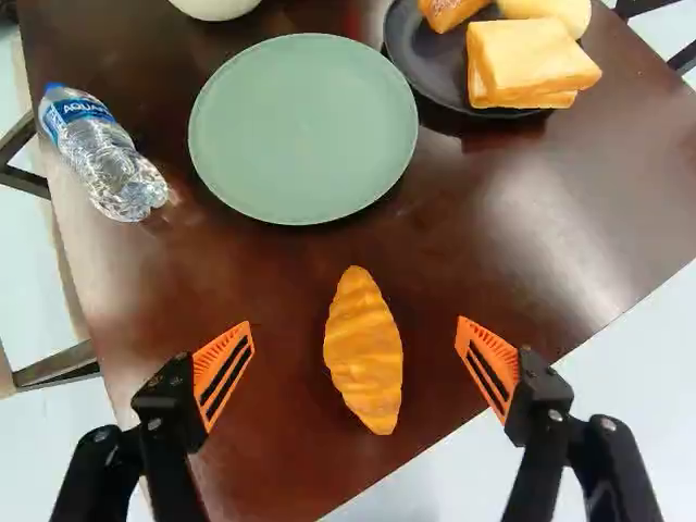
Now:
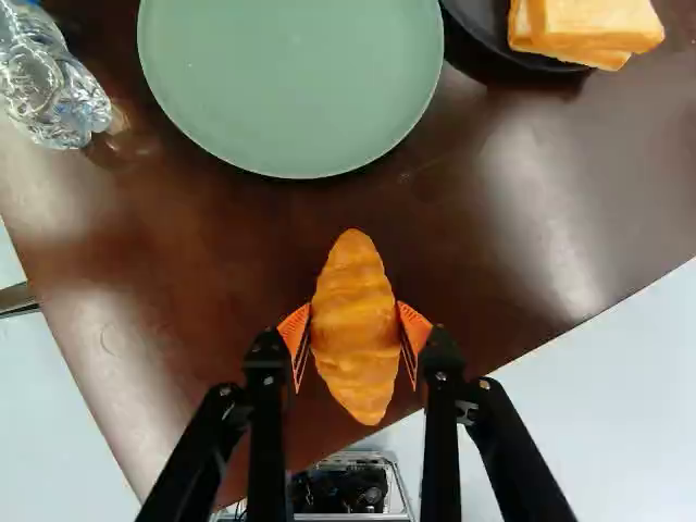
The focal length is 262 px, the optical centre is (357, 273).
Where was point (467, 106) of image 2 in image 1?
[445, 154]
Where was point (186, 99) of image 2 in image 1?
[223, 177]
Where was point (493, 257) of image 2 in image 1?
[493, 273]
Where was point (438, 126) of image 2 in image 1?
[424, 172]
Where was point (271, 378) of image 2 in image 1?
on the gripper
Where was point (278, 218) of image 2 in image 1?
[297, 259]
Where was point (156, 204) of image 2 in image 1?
[197, 259]
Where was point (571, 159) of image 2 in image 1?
[548, 182]
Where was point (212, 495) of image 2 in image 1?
on the gripper
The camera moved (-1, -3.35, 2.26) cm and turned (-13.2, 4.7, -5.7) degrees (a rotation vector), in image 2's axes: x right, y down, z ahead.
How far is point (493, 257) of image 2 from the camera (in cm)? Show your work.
In image 1: (493, 273)
Lens distortion: small
With the camera's turn undone = (493, 273) rotated by (13.2, -4.7, 5.7) degrees = (472, 225)
Shift in y = 225 - 257 = -32 px
Pixels from centre = 225 - 273 = -48 px
Depth = (focal length * move down - pixels from centre * move ahead) / shift = (262 * (-3.35) - (-48) * 2.26) / (-32) = (-877.7 - (-108.48)) / (-32) = -769.22 / (-32) = 24.0 cm
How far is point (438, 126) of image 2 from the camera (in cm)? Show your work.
In image 1: (424, 172)
Lens distortion: small
With the camera's turn undone = (424, 172) rotated by (13.2, -4.7, 5.7) degrees = (422, 105)
Shift in y = 105 - 126 = -21 px
Pixels from centre = 105 - 273 = -168 px
Depth = (focal length * move down - pixels from centre * move ahead) / shift = (262 * (-3.35) - (-168) * 2.26) / (-21) = (-877.7 - (-379.68)) / (-21) = -498.02 / (-21) = 23.7 cm
